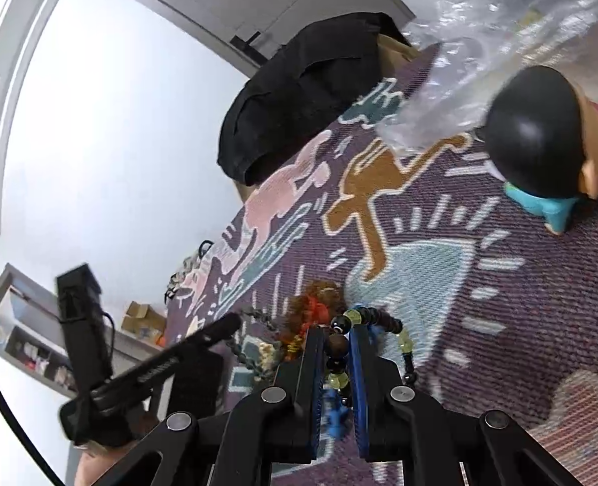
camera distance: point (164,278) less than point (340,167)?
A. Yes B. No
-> B.
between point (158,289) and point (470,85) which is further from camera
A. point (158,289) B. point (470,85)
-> A.
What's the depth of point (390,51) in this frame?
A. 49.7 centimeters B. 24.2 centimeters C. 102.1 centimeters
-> A.
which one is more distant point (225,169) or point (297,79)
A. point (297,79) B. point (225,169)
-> B.
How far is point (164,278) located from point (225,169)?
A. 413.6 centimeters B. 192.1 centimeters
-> B.
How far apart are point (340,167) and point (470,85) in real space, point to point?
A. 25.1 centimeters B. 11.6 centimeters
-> A.
